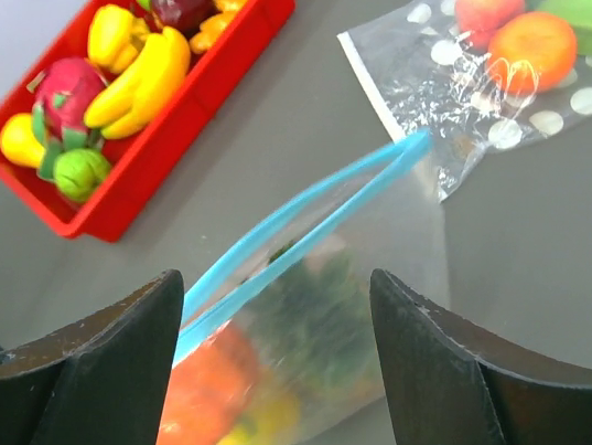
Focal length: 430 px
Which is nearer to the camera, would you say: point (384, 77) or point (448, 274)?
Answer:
point (448, 274)
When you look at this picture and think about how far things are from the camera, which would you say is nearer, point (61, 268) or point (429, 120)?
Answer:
point (429, 120)
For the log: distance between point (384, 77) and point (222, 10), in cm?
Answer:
27.2
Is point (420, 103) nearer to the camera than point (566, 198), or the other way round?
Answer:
point (566, 198)
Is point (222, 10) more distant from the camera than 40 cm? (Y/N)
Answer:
Y
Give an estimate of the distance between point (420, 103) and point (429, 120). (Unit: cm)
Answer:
2.5
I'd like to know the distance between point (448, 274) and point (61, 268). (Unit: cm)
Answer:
46.6
